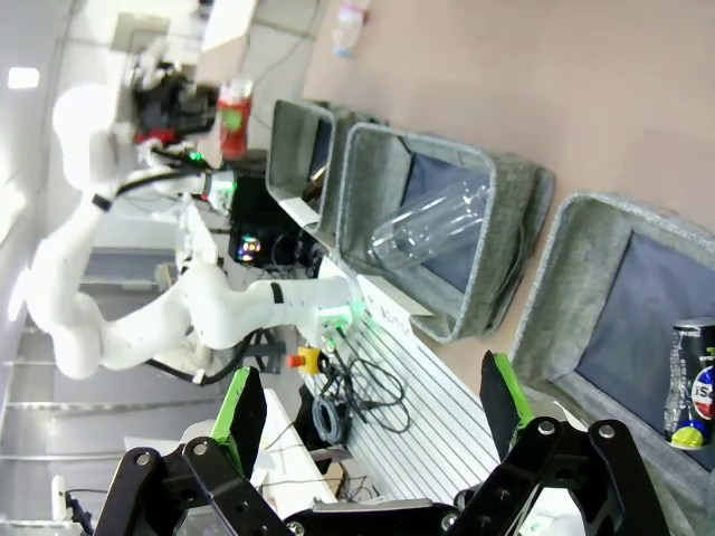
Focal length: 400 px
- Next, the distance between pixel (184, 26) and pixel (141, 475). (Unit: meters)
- 5.43 meters
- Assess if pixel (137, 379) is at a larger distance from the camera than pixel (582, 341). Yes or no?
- yes
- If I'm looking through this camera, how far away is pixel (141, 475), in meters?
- 0.08 meters
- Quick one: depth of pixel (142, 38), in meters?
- 3.88 meters
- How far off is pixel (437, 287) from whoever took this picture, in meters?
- 0.58 meters
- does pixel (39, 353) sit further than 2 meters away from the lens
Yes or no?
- yes
